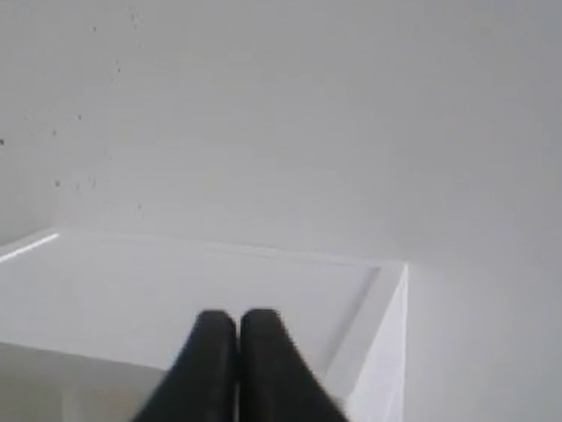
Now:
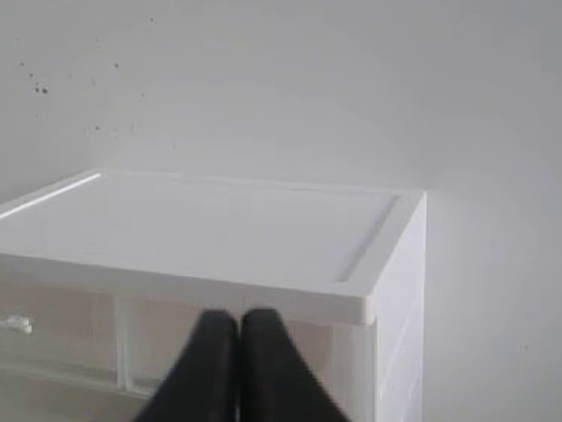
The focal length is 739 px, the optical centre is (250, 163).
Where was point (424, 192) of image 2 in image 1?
[405, 265]
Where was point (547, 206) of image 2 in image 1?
[537, 283]
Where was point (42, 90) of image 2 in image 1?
out of view
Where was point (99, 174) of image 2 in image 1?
[57, 234]
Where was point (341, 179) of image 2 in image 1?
[318, 246]
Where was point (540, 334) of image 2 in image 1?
[528, 420]
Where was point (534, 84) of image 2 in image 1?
[523, 153]
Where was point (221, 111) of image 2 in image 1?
[191, 170]
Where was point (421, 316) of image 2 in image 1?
[401, 397]
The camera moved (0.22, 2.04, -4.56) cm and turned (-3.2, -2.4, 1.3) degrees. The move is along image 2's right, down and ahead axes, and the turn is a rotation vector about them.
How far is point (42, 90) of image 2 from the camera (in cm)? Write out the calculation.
Match in image 1: out of view, so can't triangulate
Estimated depth ≈ 78.3 cm
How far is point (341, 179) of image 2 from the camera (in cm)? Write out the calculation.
Match in image 1: (318, 246)
Lens distortion: small
Corrected for the turn = (318, 246) rotated by (3.2, 2.4, -1.3) degrees = (350, 203)
Disparity in y = 203 − 179 = 24 px
Pixels from centre = 203 − 163 = 40 px
Depth = (focal length × move down − pixels from centre × move ahead) ÷ disparity = (739 × 2.04 − 40 × (-4.56)) ÷ 24 = (1507.56 − (-182.4)) ÷ 24 = 1689.96 ÷ 24 = 70.4 cm
